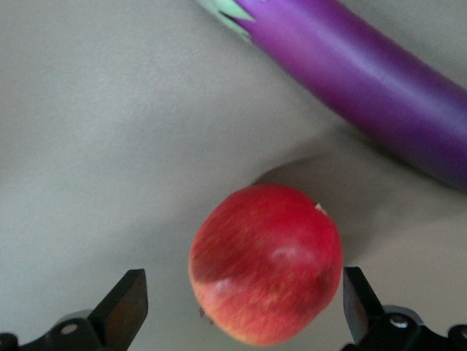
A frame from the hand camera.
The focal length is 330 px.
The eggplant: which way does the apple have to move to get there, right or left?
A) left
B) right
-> B
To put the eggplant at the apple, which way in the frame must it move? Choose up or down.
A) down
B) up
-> A
